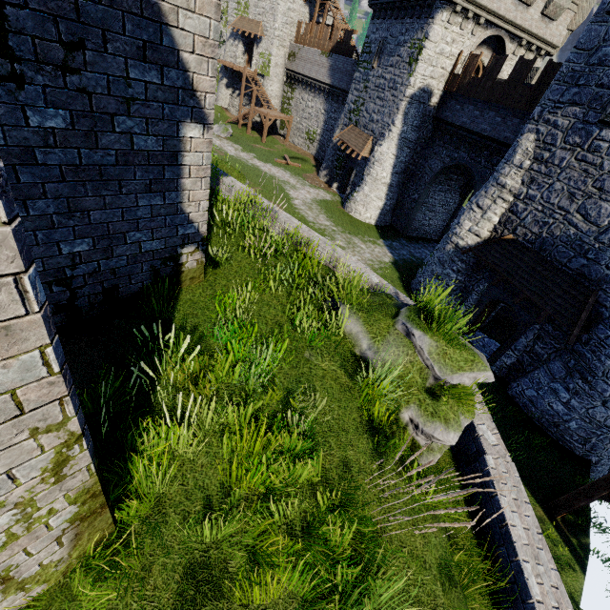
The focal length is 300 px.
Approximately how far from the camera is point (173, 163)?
4297 millimetres

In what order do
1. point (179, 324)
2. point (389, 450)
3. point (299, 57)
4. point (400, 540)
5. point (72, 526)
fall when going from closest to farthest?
1. point (72, 526)
2. point (400, 540)
3. point (389, 450)
4. point (179, 324)
5. point (299, 57)

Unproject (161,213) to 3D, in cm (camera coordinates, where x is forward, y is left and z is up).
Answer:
(461, 217, 137)

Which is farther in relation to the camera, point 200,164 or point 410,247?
point 410,247

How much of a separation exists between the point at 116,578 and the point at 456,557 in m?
3.68

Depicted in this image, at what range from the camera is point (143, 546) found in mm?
2643

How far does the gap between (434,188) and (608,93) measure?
1283cm

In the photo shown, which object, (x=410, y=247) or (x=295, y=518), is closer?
(x=295, y=518)

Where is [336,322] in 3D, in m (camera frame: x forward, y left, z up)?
(6.02, -0.63, -0.35)

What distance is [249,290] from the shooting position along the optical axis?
6371mm

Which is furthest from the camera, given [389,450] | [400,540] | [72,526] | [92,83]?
[389,450]

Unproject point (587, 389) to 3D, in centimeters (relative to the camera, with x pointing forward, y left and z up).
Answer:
(1077, -998, -298)

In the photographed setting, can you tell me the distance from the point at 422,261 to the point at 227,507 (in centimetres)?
2237

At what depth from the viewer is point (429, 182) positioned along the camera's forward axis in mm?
23125

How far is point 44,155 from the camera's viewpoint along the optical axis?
3.27 metres

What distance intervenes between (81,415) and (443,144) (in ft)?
86.7

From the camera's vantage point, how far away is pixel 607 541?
8.70 metres

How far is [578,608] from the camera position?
757 centimetres

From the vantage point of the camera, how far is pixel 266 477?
11.8 feet

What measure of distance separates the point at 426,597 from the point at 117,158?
6.12 meters

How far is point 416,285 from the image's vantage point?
60.6ft

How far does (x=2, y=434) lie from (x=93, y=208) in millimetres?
3384
